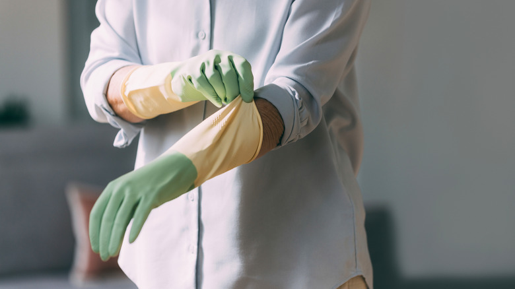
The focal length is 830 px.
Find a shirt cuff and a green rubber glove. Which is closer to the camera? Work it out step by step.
Shirt cuff: pixel (105, 108), depth ~ 148.6 cm
Green rubber glove: pixel (137, 200), depth ~ 116.6 cm
Compare the depths: 116.6 < 148.6
Closer: green rubber glove
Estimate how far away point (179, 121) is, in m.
1.527
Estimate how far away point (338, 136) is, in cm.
159.4
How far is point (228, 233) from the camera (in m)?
1.461
